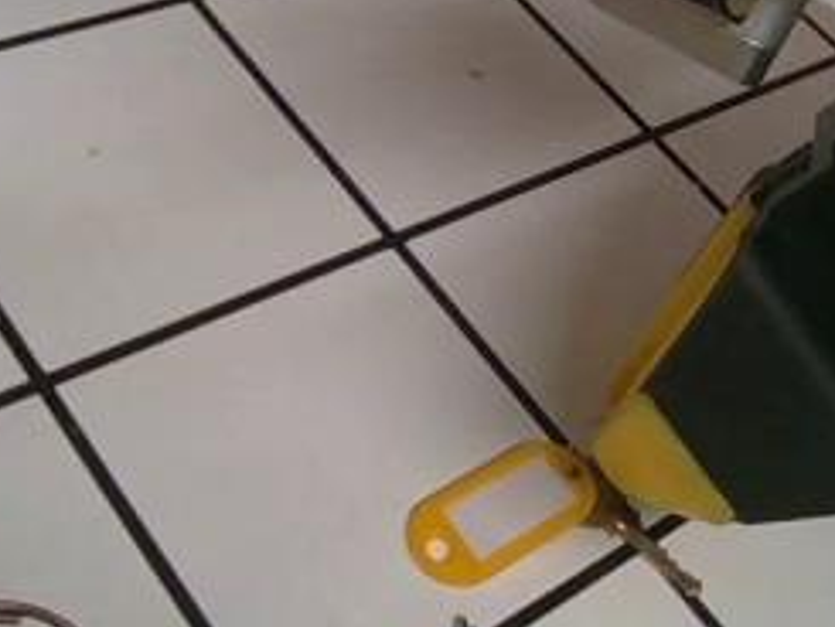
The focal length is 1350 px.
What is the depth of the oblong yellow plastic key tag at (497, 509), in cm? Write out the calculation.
True size ≈ 2.4 cm
Edges: (473, 469), (526, 557)
Apparent size = √((526 − 473)² + (557 − 469)²) = 103 px
Depth = focal length × true size / apparent size = 1350 × 2.4 / 103 = 31.5 cm
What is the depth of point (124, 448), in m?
0.292
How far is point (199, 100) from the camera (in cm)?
36.3
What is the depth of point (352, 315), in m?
0.332
